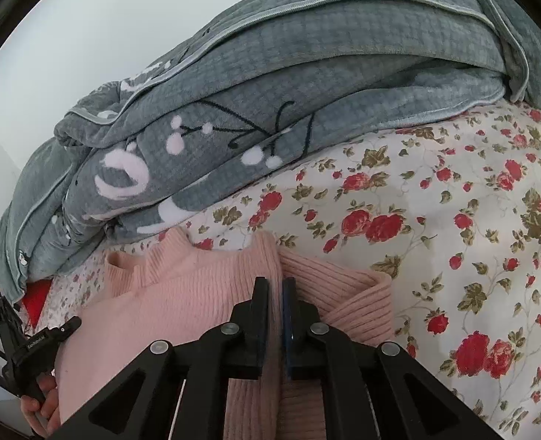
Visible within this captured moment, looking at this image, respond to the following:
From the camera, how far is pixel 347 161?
172 millimetres

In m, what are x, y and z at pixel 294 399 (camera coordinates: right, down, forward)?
(0.009, 0.074, 0.073)

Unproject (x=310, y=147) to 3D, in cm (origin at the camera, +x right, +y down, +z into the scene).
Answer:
(3.4, -6.3, 19.0)

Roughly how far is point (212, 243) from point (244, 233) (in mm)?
36

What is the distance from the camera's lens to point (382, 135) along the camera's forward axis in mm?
167

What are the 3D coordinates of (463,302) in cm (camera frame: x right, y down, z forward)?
(9.1, 3.8, 7.4)

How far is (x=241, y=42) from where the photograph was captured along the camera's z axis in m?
0.14

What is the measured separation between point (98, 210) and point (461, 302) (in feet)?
1.24

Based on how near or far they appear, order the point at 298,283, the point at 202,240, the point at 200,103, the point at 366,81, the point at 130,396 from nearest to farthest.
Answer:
the point at 130,396, the point at 298,283, the point at 366,81, the point at 200,103, the point at 202,240

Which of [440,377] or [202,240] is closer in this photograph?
[440,377]

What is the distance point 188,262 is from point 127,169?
140 mm

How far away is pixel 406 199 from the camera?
12.7 cm

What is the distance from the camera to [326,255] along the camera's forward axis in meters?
0.14

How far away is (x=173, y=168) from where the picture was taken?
0.22 metres

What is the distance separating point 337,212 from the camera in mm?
150

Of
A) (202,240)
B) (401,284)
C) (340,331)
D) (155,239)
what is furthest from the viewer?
(155,239)

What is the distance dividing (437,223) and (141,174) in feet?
0.89

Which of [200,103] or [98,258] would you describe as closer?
[200,103]

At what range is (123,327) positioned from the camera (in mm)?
156

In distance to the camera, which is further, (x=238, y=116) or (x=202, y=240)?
(x=202, y=240)

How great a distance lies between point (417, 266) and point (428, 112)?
0.14 meters

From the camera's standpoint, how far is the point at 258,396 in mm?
74

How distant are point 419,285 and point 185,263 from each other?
17.2 centimetres
